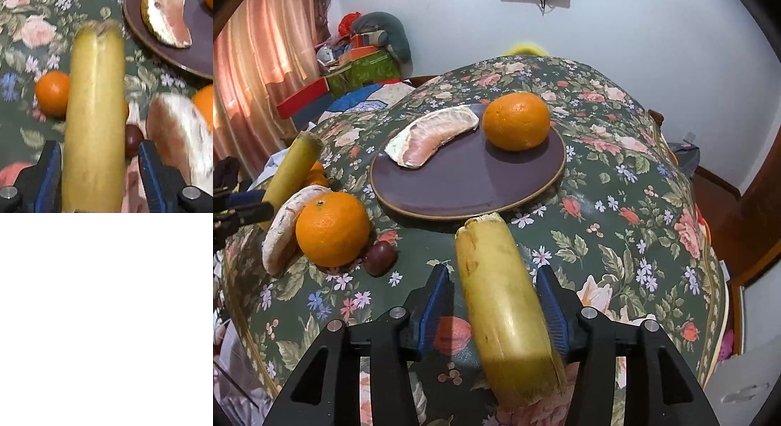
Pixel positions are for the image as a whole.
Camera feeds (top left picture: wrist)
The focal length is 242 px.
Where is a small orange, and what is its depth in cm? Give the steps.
Pixel: (54, 94)
Opposite edges: (48, 118), (54, 70)
Span in pixels = sqrt((54 - 48)^2 + (118 - 70)^2) = 48 px
Actual span: about 3.5 cm
Depth = focal length * actual span / span in pixels = 242 * 3.5 / 48 = 17.6 cm
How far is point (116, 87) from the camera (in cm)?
14.2
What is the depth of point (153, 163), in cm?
9.7
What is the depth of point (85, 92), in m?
0.135
